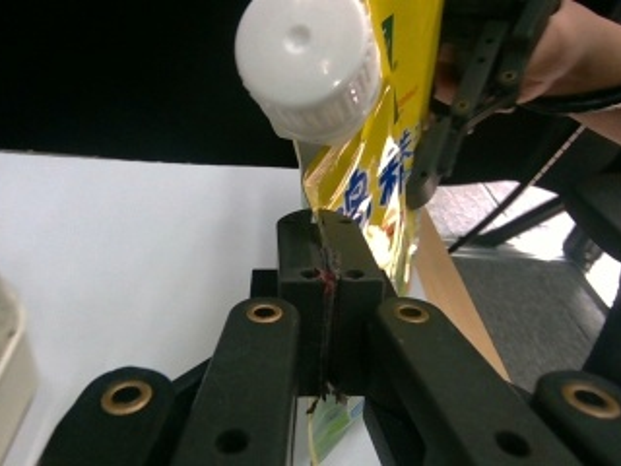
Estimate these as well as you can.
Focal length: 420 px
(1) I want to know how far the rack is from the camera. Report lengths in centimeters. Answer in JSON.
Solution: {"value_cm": null}
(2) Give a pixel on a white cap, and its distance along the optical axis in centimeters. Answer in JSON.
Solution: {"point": [309, 59], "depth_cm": 9.2}
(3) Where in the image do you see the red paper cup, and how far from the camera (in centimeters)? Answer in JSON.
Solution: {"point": null, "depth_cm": null}
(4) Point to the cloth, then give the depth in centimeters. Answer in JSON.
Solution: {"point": null, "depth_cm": null}
